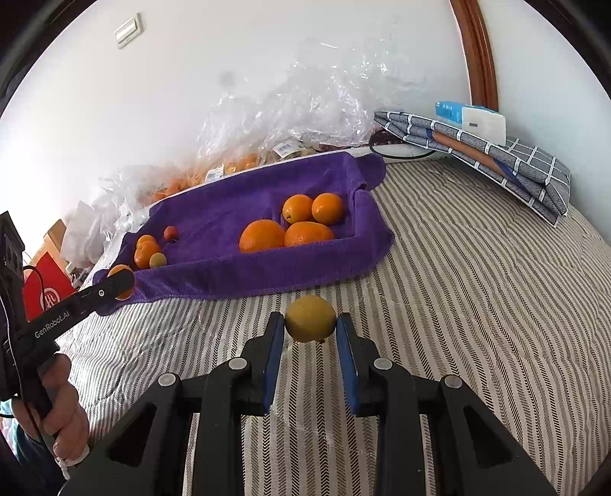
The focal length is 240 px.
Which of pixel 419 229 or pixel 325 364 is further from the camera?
pixel 419 229

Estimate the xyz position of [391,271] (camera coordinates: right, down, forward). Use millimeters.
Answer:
(65, 10, 180)

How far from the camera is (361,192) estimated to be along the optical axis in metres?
0.205

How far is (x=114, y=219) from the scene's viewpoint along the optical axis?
0.357 meters

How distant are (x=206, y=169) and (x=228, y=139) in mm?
80

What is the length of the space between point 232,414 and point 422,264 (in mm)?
173

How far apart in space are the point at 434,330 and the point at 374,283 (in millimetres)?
60

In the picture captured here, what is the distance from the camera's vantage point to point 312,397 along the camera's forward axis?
121mm

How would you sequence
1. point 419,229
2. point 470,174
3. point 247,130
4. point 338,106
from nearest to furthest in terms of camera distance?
point 419,229 → point 470,174 → point 338,106 → point 247,130

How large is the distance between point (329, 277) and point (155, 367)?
17.0 centimetres

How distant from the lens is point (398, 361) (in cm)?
12.6

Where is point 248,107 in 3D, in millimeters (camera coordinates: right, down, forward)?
(-128, -316, 406)

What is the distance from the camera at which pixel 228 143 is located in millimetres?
439

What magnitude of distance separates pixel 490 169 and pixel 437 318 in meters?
0.215

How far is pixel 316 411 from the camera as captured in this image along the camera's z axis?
0.114m

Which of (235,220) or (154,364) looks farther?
(235,220)

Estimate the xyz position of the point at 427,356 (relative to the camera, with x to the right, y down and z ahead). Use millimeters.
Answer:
(71, 59, 122)

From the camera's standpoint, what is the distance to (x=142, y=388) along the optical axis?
0.138 meters

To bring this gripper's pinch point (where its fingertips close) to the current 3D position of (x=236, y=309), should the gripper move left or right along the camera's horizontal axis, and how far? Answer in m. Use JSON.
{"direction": "left", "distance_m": 0.063}

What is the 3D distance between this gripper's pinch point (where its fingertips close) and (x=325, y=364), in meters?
0.032

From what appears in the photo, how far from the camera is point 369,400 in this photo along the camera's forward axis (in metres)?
0.063

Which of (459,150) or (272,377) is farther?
(459,150)

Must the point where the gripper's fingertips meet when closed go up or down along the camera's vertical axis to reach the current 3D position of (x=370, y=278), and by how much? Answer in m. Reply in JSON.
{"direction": "up", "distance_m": 0.022}

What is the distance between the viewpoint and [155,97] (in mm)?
375

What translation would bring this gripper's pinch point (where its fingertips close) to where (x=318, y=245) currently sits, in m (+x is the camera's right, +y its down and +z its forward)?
(0.005, -0.046, 0.036)

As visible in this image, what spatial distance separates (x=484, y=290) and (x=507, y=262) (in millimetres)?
45

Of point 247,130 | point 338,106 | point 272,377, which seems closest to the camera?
point 272,377
